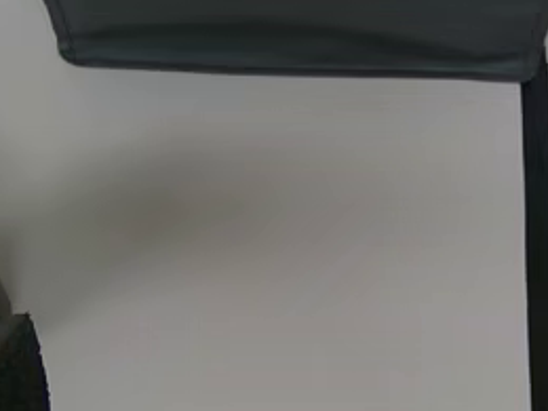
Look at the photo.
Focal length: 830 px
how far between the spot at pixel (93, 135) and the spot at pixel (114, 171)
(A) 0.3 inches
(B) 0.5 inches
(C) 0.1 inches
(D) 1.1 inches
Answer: D
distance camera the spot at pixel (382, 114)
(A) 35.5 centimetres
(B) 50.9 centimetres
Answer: B
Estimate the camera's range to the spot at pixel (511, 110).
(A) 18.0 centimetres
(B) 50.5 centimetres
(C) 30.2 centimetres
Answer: B
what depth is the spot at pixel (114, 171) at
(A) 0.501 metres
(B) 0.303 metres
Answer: A
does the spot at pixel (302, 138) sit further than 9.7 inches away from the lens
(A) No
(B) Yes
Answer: B
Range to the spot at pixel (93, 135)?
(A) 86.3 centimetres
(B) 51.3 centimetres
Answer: B
